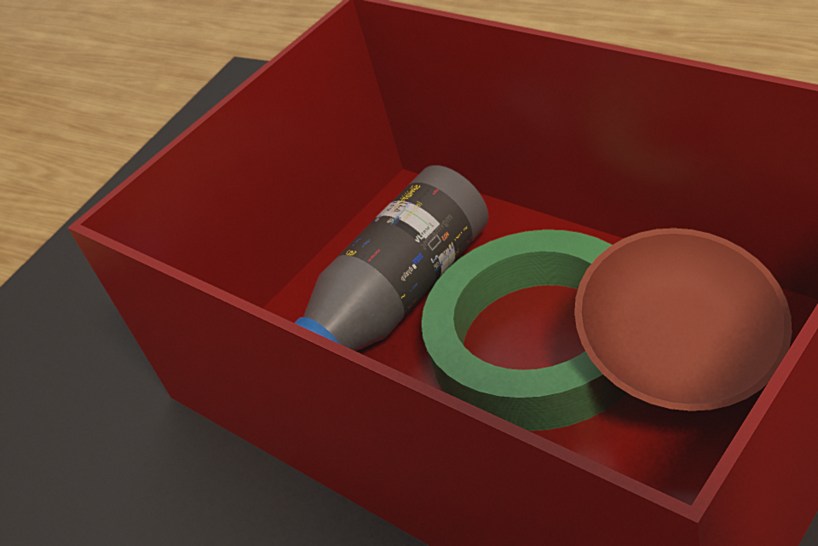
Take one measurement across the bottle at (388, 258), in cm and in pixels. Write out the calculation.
True size ~ 4.4 cm
Endpoints: (361, 233), (425, 292)
Size in pixels = sqrt((425 - 361)**2 + (292 - 233)**2) = 87 px
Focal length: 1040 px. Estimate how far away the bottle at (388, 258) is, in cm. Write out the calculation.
Depth = focal length * true size / size in pixels = 1040 * 4.4 / 87 = 52.6 cm
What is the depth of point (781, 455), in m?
0.340
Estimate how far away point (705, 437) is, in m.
0.445
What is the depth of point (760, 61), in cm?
167.1
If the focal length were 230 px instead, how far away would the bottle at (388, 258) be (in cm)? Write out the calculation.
Depth = focal length * true size / size in pixels = 230 * 4.4 / 87 = 11.6 cm
